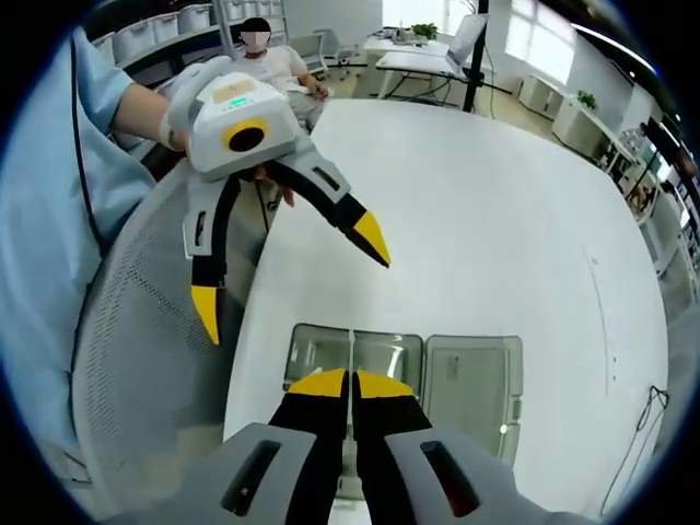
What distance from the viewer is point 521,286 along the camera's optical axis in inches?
9.78

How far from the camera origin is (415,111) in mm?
481

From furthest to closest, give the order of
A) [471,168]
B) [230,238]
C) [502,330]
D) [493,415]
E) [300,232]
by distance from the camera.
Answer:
[471,168], [300,232], [230,238], [502,330], [493,415]

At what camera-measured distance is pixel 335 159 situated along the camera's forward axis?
37.9 cm

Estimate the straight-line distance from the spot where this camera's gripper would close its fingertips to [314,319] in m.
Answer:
0.127

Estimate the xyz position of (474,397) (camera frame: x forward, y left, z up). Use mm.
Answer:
(172, -117, -124)

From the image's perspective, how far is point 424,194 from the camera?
328 millimetres

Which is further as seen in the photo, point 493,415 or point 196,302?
point 493,415

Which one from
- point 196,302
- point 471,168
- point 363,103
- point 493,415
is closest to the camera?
point 196,302

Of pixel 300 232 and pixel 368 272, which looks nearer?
pixel 368 272

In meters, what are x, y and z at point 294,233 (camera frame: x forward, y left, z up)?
(0.302, 0.075, 0.046)

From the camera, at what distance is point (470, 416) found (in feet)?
0.536

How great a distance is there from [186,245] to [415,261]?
24.0cm

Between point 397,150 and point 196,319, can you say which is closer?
point 196,319

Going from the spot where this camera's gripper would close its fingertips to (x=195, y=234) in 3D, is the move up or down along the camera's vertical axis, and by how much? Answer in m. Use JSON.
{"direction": "up", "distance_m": 0.086}

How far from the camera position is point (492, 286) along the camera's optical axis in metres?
0.252

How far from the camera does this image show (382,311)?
246 mm

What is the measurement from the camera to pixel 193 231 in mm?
138

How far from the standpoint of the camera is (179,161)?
0.621 ft

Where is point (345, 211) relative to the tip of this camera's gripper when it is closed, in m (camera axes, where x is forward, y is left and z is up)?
(0.052, 0.009, 0.105)

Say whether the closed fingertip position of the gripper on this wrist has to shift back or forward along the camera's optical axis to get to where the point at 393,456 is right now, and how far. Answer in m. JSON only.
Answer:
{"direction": "back", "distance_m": 0.081}

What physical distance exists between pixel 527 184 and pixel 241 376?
576 mm

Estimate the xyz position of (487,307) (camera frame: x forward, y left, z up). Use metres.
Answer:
(0.239, -0.163, -0.048)

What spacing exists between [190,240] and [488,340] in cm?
27.4

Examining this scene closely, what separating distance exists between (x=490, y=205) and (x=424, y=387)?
0.298 m

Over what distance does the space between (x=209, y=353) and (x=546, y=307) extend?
1.459 feet

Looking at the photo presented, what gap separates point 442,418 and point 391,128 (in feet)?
1.674
